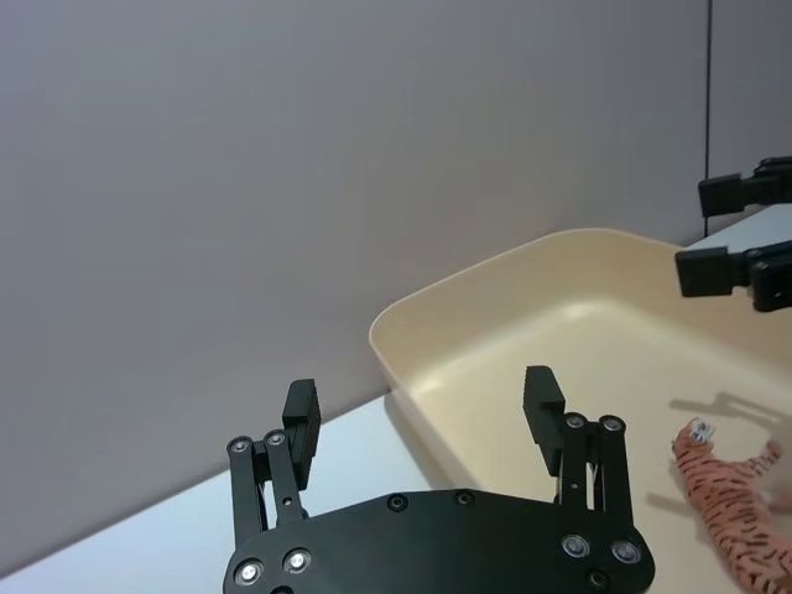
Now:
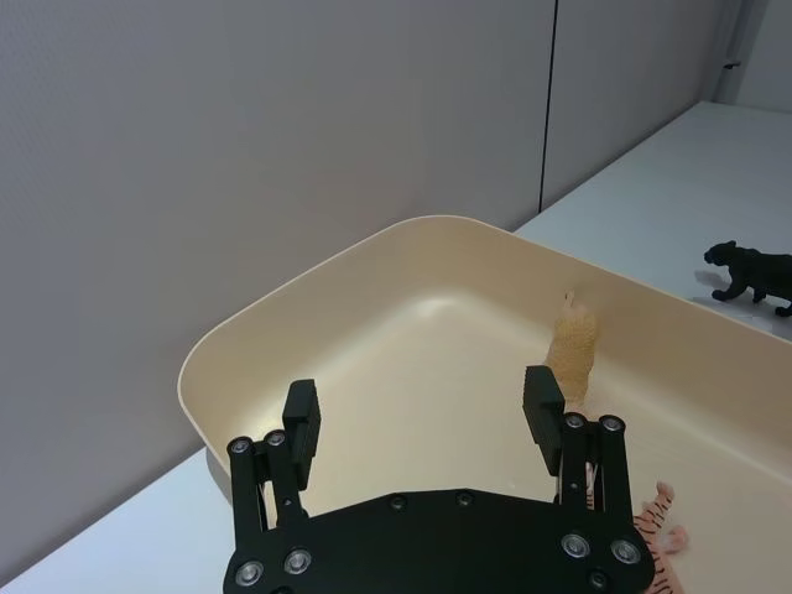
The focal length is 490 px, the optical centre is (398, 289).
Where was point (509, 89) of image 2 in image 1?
[657, 120]
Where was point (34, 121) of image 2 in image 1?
[301, 159]
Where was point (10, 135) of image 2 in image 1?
[289, 167]
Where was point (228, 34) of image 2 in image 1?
[412, 98]
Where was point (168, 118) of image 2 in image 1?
[373, 154]
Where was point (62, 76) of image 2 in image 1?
[317, 132]
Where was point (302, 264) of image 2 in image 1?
[464, 264]
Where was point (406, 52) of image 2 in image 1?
[549, 97]
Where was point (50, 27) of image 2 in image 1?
[314, 106]
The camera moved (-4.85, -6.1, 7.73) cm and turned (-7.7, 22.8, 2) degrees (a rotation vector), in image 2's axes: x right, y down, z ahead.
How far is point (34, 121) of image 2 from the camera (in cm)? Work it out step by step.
Same point in image 1: (301, 159)
Lens distortion: small
With the camera's turn undone = (301, 159) rotated by (7.7, -22.8, -2) degrees = (47, 60)
Parallax in y = 60 - 121 = -61 px
Pixels from centre = 60 - 289 = -229 px
Depth = (focal length · move down - pixels from centre · move ahead) / parallax = (490 · (-6.1) - (-229) · 7.73) / (-61) = (-2989 - (-1770.17)) / (-61) = -1218.83 / (-61) = 20.0 cm
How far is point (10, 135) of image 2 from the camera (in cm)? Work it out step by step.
Same point in image 1: (289, 167)
Lens distortion: small
With the camera's turn undone = (289, 167) rotated by (7.7, -22.8, -2) degrees = (30, 69)
Parallax in y = 69 - 135 = -66 px
Pixels from centre = 69 - 289 = -220 px
Depth = (focal length · move down - pixels from centre · move ahead) / parallax = (490 · (-6.1) - (-220) · 7.73) / (-66) = (-2989 - (-1700.6)) / (-66) = -1288.4 / (-66) = 19.5 cm
